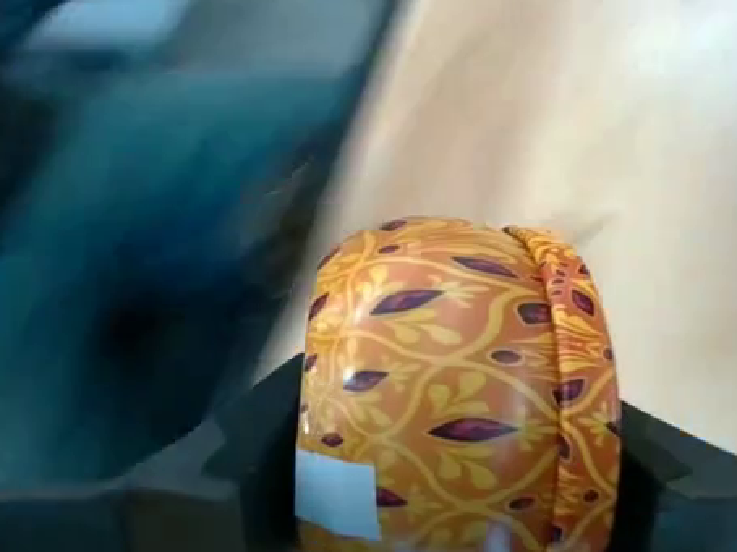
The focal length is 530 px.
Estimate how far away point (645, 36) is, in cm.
28.7
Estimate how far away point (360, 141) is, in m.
0.313
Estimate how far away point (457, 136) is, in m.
0.294
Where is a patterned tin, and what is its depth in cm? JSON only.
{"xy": [444, 386], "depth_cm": 6.5}
